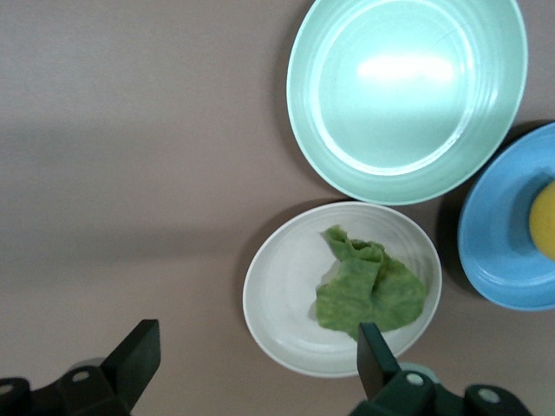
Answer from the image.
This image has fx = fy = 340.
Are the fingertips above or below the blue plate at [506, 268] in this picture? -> below
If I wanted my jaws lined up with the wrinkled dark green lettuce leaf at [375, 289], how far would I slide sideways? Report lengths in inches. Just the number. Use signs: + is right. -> +4.1
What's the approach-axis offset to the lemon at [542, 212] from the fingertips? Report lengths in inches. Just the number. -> 6.2
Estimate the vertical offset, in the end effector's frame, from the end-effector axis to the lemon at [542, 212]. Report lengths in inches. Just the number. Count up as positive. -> +1.9
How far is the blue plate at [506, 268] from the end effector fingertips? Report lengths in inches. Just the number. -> 12.6
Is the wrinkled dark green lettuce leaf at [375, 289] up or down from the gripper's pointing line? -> down
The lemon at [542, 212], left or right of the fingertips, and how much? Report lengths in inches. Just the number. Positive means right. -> +10.2
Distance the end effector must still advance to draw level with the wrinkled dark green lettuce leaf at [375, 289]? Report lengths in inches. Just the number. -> 6.7
